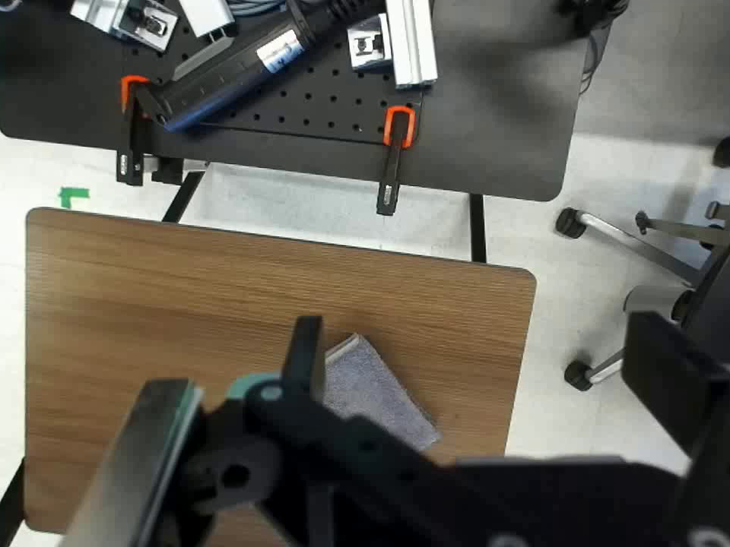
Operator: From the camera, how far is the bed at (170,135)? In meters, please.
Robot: No bed in this image
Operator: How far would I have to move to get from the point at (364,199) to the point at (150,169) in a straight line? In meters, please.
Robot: 0.760 meters
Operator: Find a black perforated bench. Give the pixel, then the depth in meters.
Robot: (488,137), 0.612 meters
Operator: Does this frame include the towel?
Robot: Yep
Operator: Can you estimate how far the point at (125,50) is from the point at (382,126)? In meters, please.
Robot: 0.292 meters
